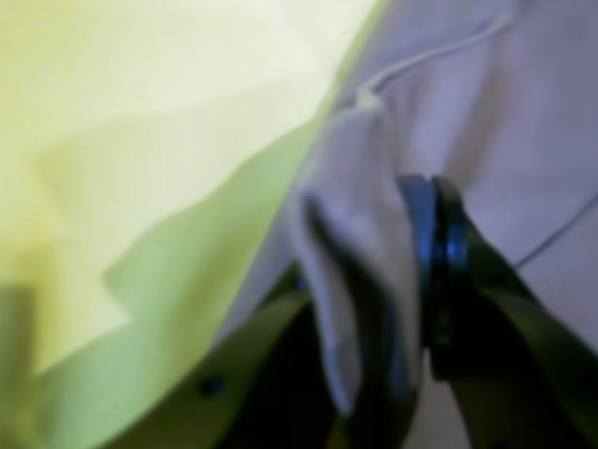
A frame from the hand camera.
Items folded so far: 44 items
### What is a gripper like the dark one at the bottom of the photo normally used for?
It is used for grasping and holding things.

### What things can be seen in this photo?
Greyish-purple fabric, dark gripper fingers, a pale yellow-green surface

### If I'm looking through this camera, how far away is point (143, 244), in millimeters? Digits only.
138

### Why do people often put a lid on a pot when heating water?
A lid keeps the heat in, so the water boils faster.

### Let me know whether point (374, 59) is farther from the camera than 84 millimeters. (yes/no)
Yes.

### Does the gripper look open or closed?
Closed, pinching some fabric

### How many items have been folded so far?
So far, 44 items have been folded.

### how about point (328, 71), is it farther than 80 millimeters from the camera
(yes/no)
Yes.

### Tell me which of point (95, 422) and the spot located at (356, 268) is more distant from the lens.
point (95, 422)

